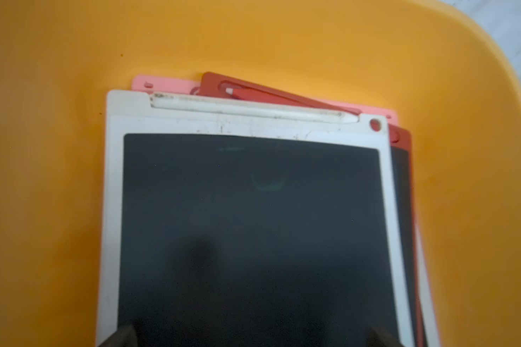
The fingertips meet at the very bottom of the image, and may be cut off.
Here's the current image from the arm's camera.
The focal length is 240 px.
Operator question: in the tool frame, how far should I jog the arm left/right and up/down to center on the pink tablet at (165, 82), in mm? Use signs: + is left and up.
52, 86
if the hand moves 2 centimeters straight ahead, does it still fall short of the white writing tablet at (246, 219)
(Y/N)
Y
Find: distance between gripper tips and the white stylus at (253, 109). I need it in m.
0.100
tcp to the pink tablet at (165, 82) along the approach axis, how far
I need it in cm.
9.8
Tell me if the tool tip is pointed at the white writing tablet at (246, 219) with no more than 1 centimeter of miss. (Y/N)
N
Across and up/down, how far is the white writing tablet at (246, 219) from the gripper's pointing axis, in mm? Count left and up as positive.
3, 31
